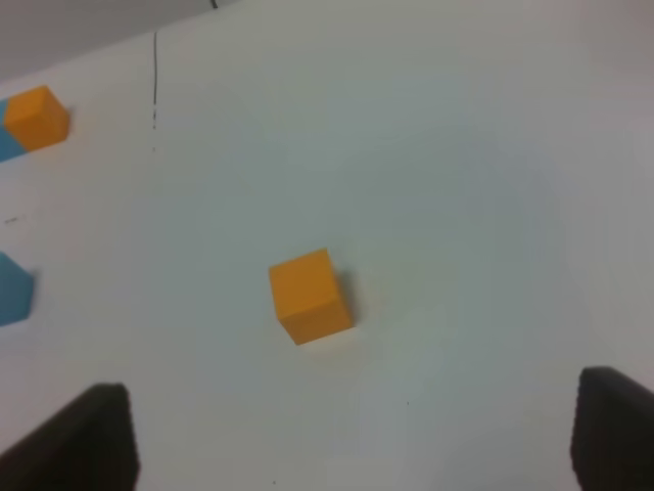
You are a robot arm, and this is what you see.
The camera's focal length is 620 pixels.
Operator: Does the surface at [284, 352] sit beyond the 11 inches mark from the camera? Answer yes or no.
Robot: yes
Operator: In this image, which is closer: the surface at [385, 71] or the surface at [395, 373]?
Robot: the surface at [395, 373]
Operator: Taking 7 inches as the threshold, is the loose orange cube near [309, 297] beyond it from the camera? Answer yes or no.
Robot: yes
Operator: Say which is more distant from the camera: the surface at [498, 35] or the surface at [185, 450].
Robot: the surface at [498, 35]
Operator: Say which is nearer to the lens: the surface at [522, 98] or the surface at [514, 441].
Robot: the surface at [514, 441]
